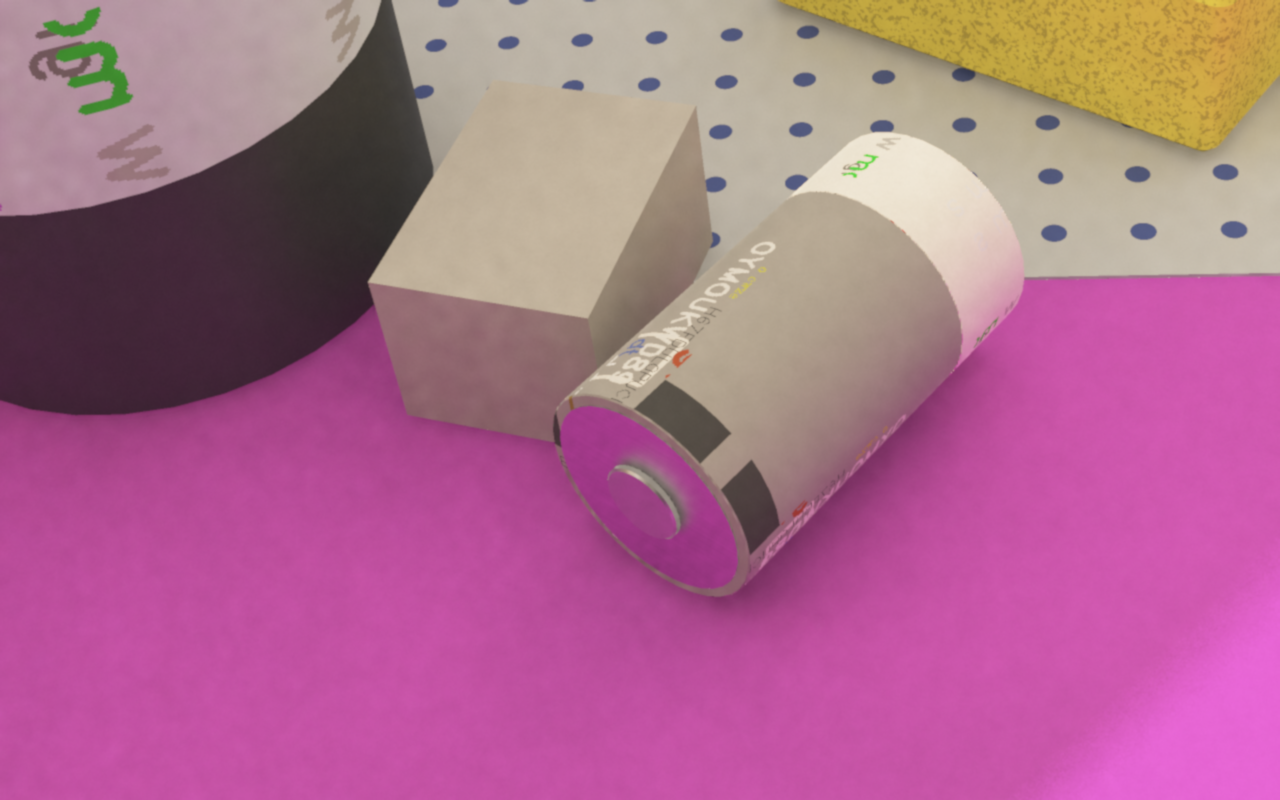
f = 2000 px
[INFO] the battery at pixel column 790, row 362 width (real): 3.2 centimetres
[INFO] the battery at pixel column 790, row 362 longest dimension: 6.8 centimetres
